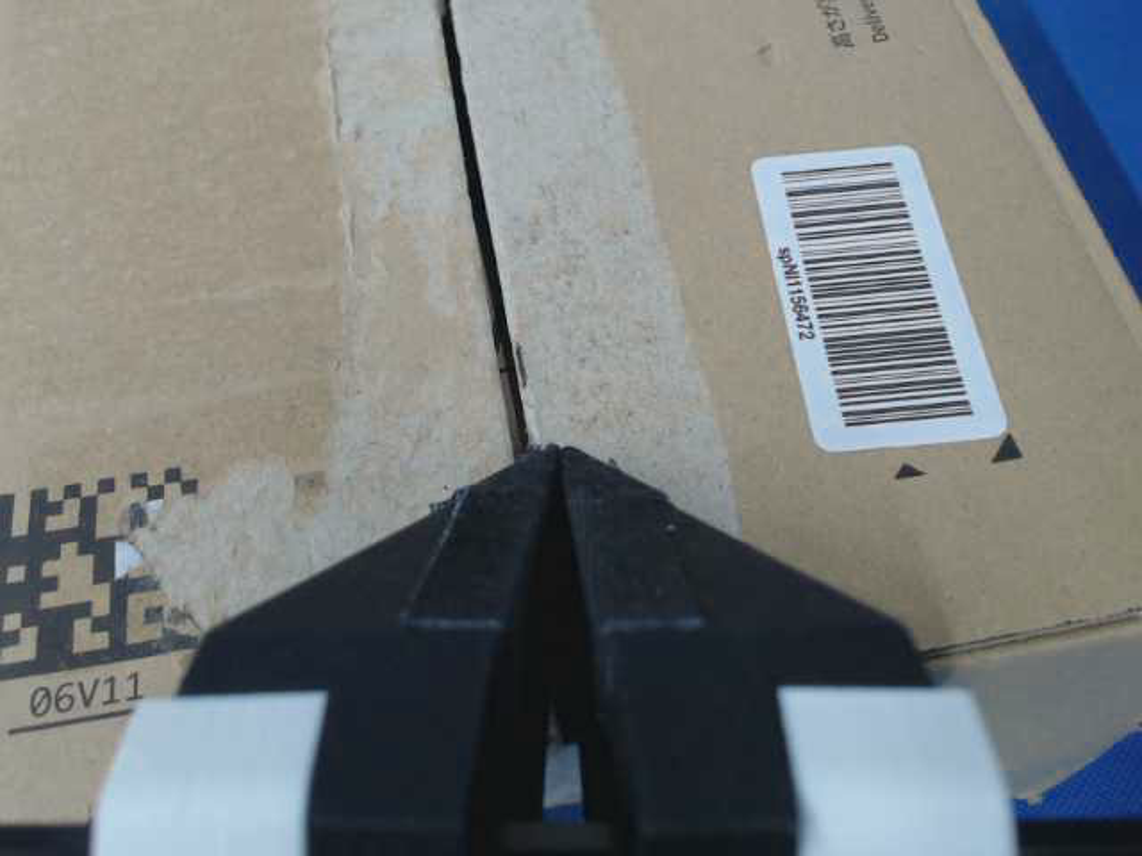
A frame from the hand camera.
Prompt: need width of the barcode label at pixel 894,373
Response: ~2.8 cm

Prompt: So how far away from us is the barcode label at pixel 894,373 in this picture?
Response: ~17.3 cm

